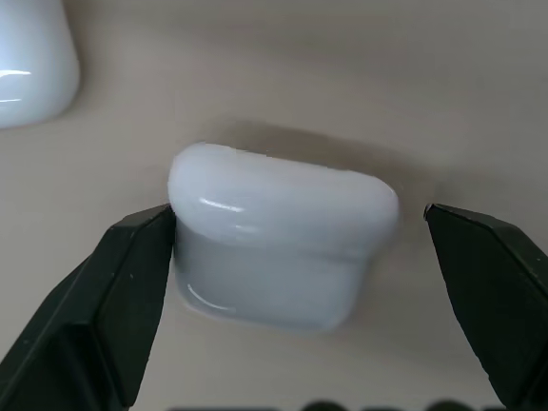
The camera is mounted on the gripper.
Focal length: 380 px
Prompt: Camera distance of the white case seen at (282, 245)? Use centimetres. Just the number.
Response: 8.3

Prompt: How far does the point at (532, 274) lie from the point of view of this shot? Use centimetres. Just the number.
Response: 6.6

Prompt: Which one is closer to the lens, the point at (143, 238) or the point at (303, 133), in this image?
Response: point at (143, 238)

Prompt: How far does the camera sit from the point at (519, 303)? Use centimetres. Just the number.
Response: 6.7

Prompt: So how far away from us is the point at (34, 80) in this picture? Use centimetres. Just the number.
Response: 8.4

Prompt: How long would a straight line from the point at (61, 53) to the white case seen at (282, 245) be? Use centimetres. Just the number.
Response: 7.0

